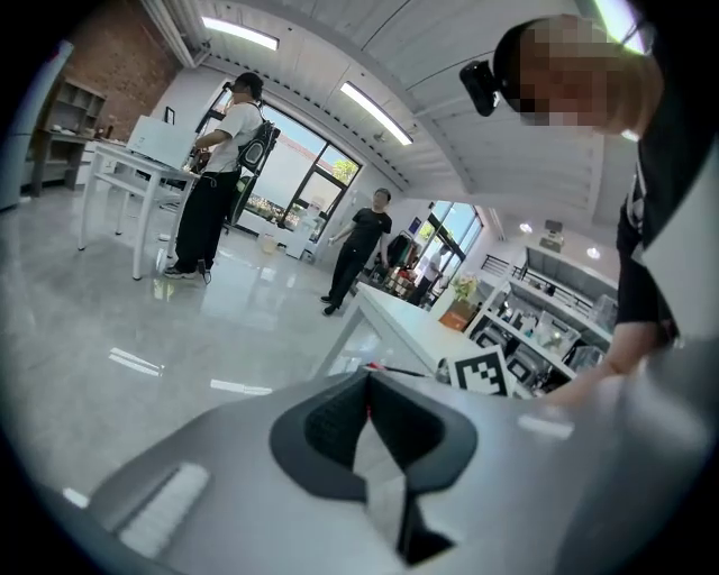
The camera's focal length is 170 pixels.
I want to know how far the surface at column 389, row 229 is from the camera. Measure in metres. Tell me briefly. It's roughly 2.10m from the lens.
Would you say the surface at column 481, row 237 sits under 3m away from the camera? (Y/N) N
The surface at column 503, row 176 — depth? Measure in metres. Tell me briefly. Approximately 1.84m.
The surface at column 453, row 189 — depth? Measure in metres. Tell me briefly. Around 2.93m.
